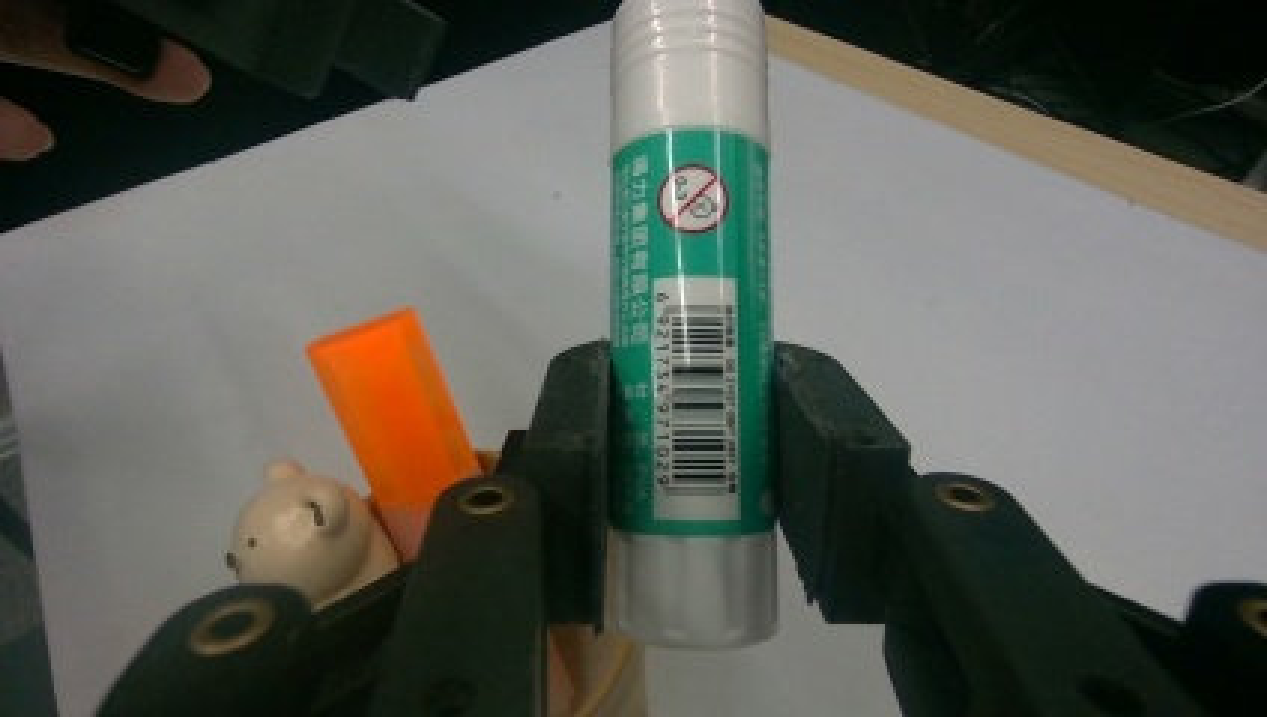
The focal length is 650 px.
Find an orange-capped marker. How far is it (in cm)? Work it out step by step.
Pixel: (375, 365)
Opposite edges: (358, 452), (456, 409)
Size in the image = √((456 - 358)² + (452 - 409)²) = 107 px
Real size ≈ 2.2 cm
Distance from the camera = focal length · real size / size in the image = 650 · 2.2 / 107 = 13.4 cm
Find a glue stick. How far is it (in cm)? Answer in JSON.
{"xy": [691, 339], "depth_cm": 8.0}
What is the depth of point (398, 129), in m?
0.435
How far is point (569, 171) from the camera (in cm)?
38.8
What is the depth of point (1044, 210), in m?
0.340
